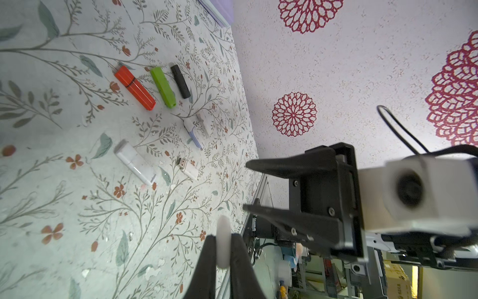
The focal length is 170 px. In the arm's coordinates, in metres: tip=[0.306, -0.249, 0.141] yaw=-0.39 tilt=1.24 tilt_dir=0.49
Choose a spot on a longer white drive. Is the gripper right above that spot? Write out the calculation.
Longer white drive: at (134, 161)
Spot straight below the gripper: (100, 231)
Error right in the picture ≈ 0.016 m
Error up in the picture ≈ 0.066 m
Picture right, in the arm's axes = (cos(yaw), sin(yaw)) = (cos(-0.39), sin(-0.39)) = (0.925, -0.380)
Picture up, in the arm's axes = (-sin(yaw), cos(yaw)) = (0.380, 0.925)
Move = error right × picture right + error up × picture up = 0.016 × (0.925, -0.380) + 0.066 × (0.380, 0.925) = (0.040, 0.055) m
Target = tip + move = (0.306, -0.249) + (0.040, 0.055) = (0.346, -0.194) m
Distance to move = √(0.040² + 0.055²) = 0.068 m
Lined up (within 0.02 m)? 0.068 ≥ 0.02, so no
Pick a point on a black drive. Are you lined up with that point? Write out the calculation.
Black drive: at (180, 81)
Spot straight below the gripper: (100, 231)
Error right in the picture ≈ 0.070 m
Error up in the picture ≈ 0.207 m
Picture right, in the arm's axes = (cos(yaw), sin(yaw)) = (cos(-0.39), sin(-0.39)) = (0.925, -0.380)
Picture up, in the arm's axes = (-sin(yaw), cos(yaw)) = (0.380, 0.925)
Move = error right × picture right + error up × picture up = 0.070 × (0.925, -0.380) + 0.207 × (0.380, 0.925) = (0.143, 0.165) m
Target = tip + move = (0.306, -0.249) + (0.143, 0.165) = (0.449, -0.084) m
Distance to move = √(0.143² + 0.165²) = 0.218 m
Lined up (within 0.02 m)? 0.218 ≥ 0.02, so no
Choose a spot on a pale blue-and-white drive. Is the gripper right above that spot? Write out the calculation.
Pale blue-and-white drive: at (192, 133)
Spot straight below the gripper: (100, 231)
Error right in the picture ≈ 0.111 m
Error up in the picture ≈ 0.135 m
Picture right, in the arm's axes = (cos(yaw), sin(yaw)) = (cos(-0.39), sin(-0.39)) = (0.925, -0.380)
Picture up, in the arm's axes = (-sin(yaw), cos(yaw)) = (0.380, 0.925)
Move = error right × picture right + error up × picture up = 0.111 × (0.925, -0.380) + 0.135 × (0.380, 0.925) = (0.154, 0.083) m
Target = tip + move = (0.306, -0.249) + (0.154, 0.083) = (0.460, -0.166) m
Distance to move = √(0.154² + 0.083²) = 0.175 m
Lined up (within 0.02 m)? 0.175 ≥ 0.02, so no
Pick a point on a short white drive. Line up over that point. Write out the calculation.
Short white drive: at (187, 169)
Spot straight below the gripper: (100, 231)
Error right in the picture ≈ 0.110 m
Error up in the picture ≈ 0.077 m
Picture right, in the arm's axes = (cos(yaw), sin(yaw)) = (cos(-0.39), sin(-0.39)) = (0.925, -0.380)
Picture up, in the arm's axes = (-sin(yaw), cos(yaw)) = (0.380, 0.925)
Move = error right × picture right + error up × picture up = 0.110 × (0.925, -0.380) + 0.077 × (0.380, 0.925) = (0.131, 0.029) m
Target = tip + move = (0.306, -0.249) + (0.131, 0.029) = (0.437, -0.220) m
Distance to move = √(0.131² + 0.029²) = 0.134 m
Lined up to begin with (within 0.02 m)? 0.134 ≥ 0.02, so no
